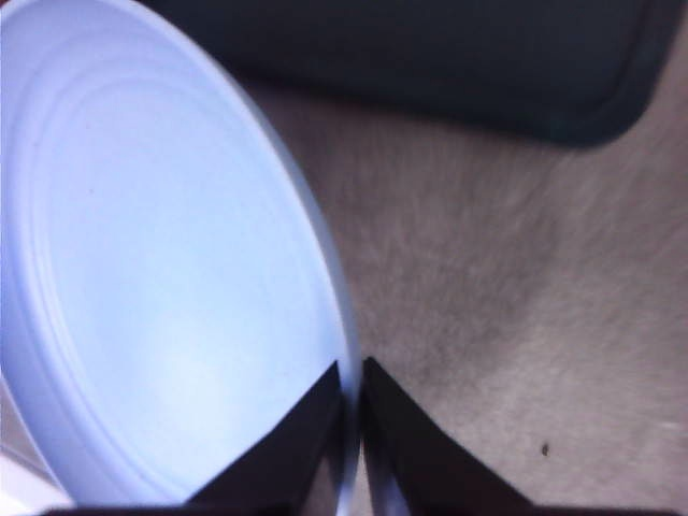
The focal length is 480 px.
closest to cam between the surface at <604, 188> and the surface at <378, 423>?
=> the surface at <378, 423>
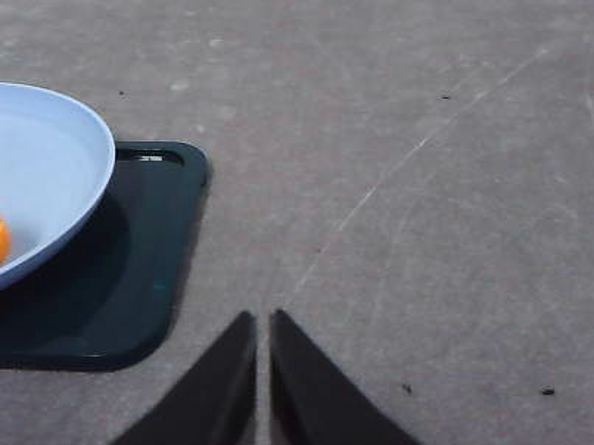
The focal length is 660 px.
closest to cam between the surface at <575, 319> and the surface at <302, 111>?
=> the surface at <575, 319>
